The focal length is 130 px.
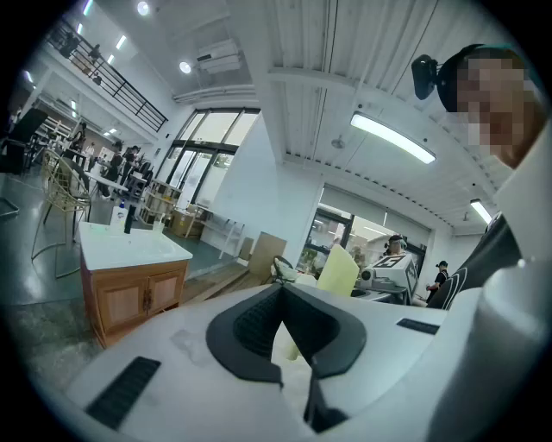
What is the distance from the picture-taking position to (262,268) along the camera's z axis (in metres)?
2.605

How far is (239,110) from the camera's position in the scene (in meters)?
3.783

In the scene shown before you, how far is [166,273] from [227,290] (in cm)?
117.7

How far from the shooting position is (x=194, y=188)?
3525 millimetres

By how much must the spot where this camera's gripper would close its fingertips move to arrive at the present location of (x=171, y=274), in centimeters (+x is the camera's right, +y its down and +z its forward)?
(-64.0, 26.3, 50.0)

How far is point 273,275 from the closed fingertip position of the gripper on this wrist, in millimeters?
2296

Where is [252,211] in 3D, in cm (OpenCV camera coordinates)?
(-58.7, -23.0, 288.4)

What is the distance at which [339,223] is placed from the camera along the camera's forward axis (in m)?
2.877

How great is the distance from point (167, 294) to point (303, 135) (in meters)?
2.813

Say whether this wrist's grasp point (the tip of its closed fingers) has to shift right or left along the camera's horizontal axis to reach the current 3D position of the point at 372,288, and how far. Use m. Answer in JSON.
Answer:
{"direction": "right", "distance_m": 0.151}

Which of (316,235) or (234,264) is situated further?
(316,235)

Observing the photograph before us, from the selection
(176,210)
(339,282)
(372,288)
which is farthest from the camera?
(176,210)

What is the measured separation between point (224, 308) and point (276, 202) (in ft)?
9.287

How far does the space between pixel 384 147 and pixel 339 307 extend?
2.592 metres

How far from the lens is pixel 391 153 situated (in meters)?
1.628

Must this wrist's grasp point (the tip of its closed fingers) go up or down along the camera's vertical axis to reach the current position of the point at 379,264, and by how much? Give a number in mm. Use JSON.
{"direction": "down", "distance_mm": 31}

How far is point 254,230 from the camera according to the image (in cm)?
282.4

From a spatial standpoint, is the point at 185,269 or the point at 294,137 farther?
the point at 294,137

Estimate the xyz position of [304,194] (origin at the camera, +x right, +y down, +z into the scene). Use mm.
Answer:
(583, -589, 2817)

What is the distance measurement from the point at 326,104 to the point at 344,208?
2202mm

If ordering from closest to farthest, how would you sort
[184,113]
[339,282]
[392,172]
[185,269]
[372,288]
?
1. [339,282]
2. [372,288]
3. [185,269]
4. [392,172]
5. [184,113]

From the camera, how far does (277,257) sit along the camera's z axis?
2447 mm

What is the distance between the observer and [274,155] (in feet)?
9.060

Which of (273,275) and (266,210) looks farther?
(266,210)

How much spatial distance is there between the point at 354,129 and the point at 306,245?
236.4 centimetres

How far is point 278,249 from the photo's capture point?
8.750 feet

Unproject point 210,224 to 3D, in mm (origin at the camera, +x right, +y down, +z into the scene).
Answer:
(-1494, 60, 2699)
